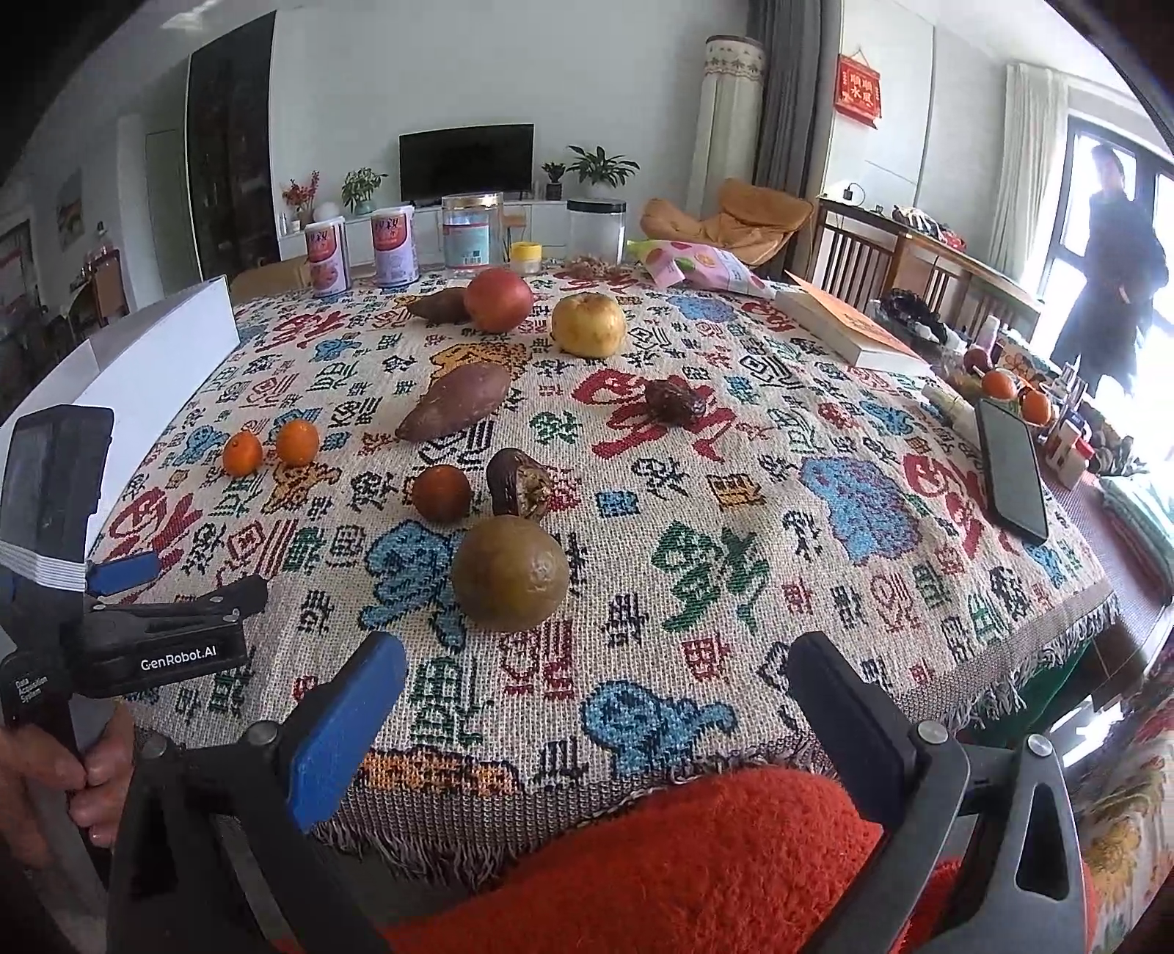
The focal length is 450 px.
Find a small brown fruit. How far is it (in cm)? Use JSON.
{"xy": [441, 494], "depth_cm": 22.3}
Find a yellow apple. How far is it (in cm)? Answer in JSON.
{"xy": [589, 325], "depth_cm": 36.0}
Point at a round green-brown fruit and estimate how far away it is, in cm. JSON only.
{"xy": [511, 573], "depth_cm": 16.7}
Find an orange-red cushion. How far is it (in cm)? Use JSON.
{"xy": [661, 867], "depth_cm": 9.7}
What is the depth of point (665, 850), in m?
0.105
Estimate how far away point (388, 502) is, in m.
0.245
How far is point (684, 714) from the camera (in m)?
0.167
